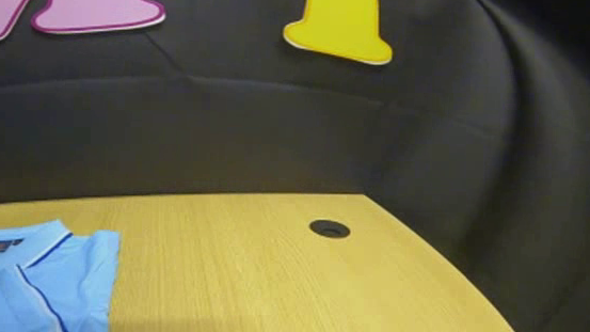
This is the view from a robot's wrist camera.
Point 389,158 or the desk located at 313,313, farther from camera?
point 389,158
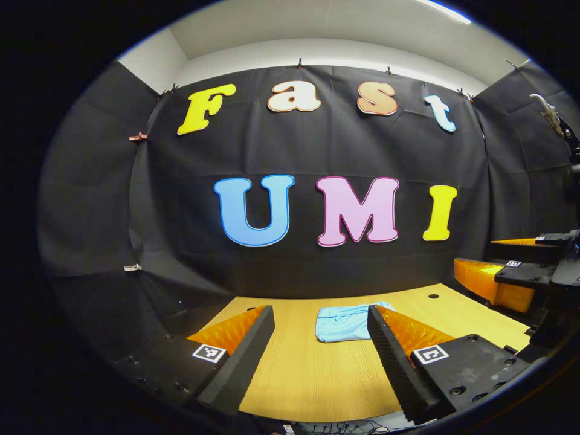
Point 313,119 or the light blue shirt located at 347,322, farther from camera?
point 313,119
